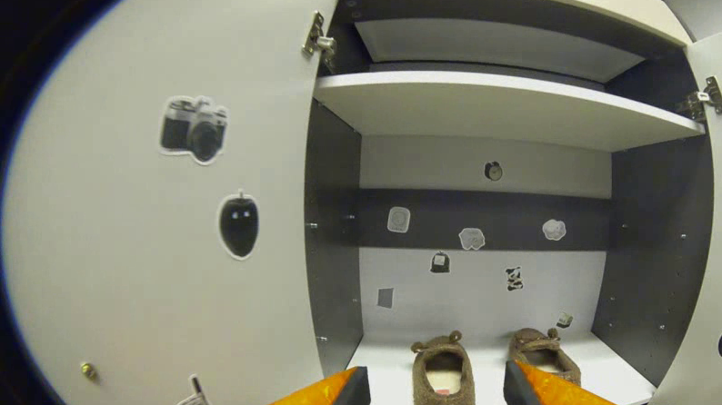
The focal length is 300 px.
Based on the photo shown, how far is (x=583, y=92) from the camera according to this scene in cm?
23.9

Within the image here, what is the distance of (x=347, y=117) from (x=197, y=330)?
15.10 inches

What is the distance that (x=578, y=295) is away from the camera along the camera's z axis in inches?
18.47

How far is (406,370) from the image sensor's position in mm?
425

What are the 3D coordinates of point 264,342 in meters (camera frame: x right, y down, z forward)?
(-0.082, 0.118, 0.194)

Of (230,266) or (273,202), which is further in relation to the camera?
(273,202)

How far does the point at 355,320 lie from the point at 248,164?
17.79 inches

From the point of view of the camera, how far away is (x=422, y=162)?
55.8 cm

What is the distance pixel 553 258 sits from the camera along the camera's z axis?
0.489 metres

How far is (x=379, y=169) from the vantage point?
22.73 inches

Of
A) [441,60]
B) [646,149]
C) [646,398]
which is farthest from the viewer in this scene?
[441,60]

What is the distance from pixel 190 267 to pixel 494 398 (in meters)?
0.439

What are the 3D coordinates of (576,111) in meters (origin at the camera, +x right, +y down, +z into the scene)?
(0.261, -0.147, 0.281)

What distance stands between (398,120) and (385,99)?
0.102 m

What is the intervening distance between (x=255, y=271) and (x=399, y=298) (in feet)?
1.436

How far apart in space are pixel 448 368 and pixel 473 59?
2.148 feet

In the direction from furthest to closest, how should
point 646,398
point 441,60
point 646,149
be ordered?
point 441,60 > point 646,149 > point 646,398

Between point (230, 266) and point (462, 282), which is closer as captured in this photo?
point (230, 266)

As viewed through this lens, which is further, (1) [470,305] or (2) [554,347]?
(1) [470,305]

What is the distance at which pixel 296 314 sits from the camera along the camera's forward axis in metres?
0.254

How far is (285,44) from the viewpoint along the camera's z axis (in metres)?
0.211

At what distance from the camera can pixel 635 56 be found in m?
0.275

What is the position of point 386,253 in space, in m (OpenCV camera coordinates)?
(0.049, 0.117, 0.576)
